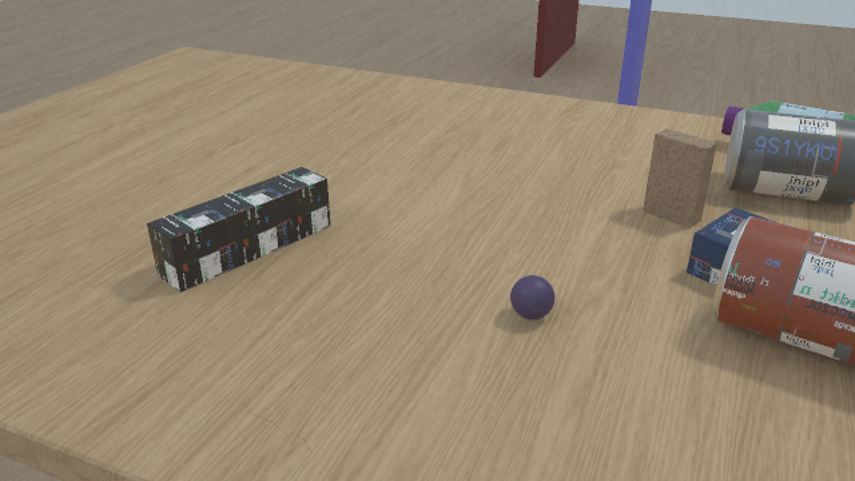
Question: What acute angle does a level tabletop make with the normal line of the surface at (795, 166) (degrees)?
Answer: 8

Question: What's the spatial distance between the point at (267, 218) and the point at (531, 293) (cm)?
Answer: 21.7

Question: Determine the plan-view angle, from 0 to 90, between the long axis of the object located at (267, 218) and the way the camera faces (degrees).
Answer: 44

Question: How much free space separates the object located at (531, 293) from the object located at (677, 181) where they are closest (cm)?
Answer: 18.1

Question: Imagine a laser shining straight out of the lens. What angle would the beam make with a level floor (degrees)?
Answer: 30

